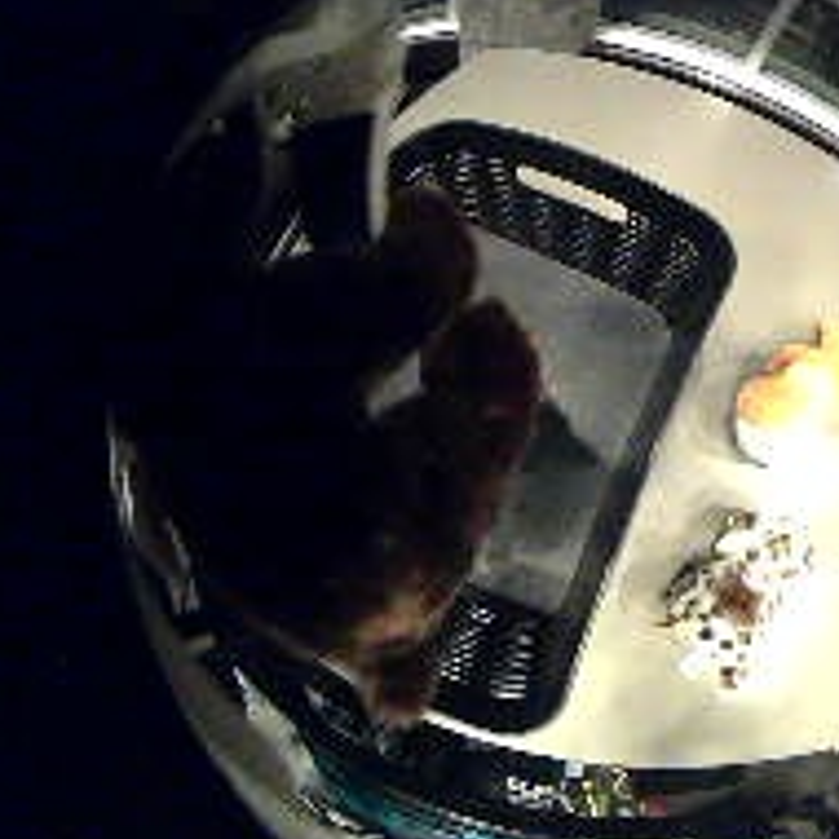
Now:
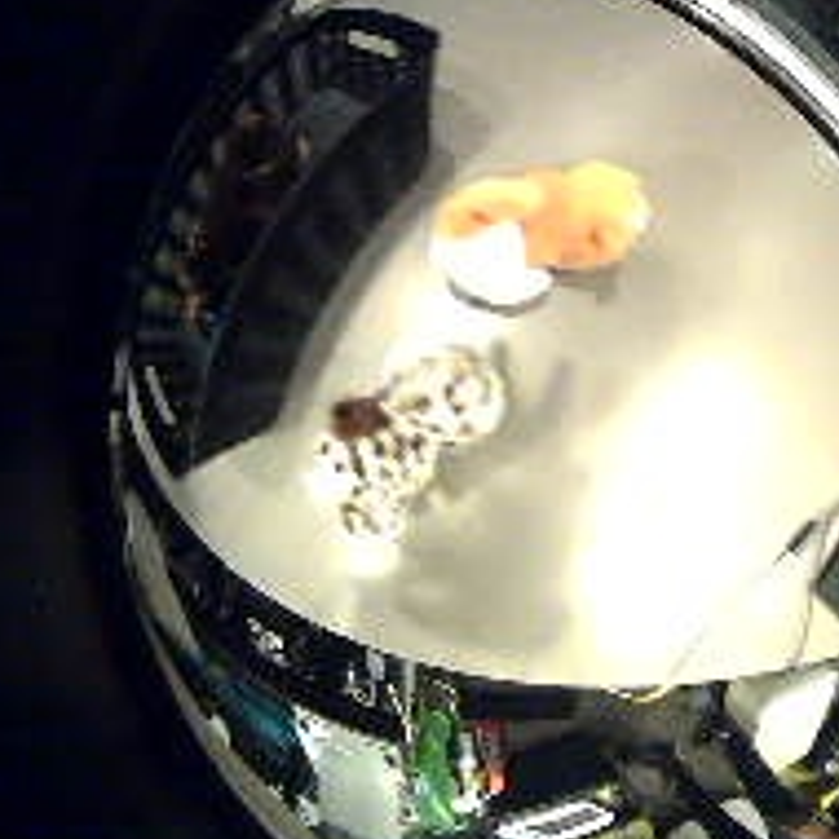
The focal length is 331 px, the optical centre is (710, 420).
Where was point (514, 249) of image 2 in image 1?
[807, 426]
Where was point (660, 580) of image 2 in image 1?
out of view
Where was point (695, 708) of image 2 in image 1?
out of view
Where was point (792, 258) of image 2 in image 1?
out of view
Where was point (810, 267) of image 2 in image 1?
out of view
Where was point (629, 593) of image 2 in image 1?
out of view
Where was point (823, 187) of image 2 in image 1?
out of view
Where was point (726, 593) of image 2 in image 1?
out of view
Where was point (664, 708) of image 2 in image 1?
[818, 763]
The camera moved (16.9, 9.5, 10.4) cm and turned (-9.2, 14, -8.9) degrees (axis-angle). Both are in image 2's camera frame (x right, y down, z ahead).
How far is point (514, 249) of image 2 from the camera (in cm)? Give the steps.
Same point in image 1: (807, 426)
Lens distortion: too large to triangulate
Estimated depth ≈ 21.6 cm
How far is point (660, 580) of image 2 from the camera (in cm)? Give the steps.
Same point in image 1: out of view, so can't triangulate
Estimated depth ≈ 36.3 cm
